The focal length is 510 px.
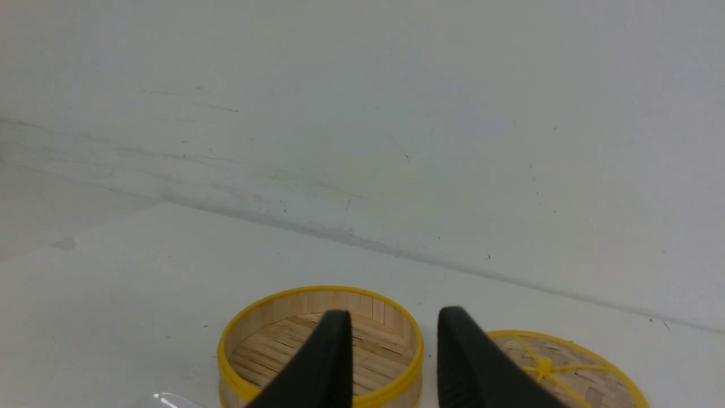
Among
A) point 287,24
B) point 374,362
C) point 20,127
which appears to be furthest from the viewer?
point 20,127

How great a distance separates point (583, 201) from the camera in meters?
0.727

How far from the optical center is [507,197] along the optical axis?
30.60 inches

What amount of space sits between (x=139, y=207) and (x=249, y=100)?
0.374 metres

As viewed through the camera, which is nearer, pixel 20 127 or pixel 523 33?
pixel 523 33

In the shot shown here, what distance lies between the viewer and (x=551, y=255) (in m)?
0.777

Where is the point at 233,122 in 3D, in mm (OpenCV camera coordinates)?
(-267, -172, 978)

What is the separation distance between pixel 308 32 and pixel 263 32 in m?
0.092

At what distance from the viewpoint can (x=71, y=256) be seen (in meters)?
0.873

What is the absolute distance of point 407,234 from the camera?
884mm

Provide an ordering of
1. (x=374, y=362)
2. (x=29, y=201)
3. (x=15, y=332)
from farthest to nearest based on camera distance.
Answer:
(x=29, y=201) → (x=15, y=332) → (x=374, y=362)

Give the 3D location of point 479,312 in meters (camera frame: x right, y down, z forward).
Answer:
(0.152, 0.143, 0.738)

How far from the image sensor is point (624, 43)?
637 mm

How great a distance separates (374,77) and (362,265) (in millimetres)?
308

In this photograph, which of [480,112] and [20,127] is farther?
[20,127]

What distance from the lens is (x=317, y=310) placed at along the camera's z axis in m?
0.664

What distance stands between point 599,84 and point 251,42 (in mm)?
565

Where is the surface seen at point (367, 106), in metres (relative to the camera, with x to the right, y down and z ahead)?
(-0.010, -0.172, 0.832)

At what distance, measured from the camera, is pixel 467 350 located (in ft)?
0.305

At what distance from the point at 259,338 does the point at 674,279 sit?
1.834 feet

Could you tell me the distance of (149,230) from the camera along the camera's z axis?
0.984 metres

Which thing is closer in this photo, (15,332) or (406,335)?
(406,335)

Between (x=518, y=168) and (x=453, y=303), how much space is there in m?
0.220
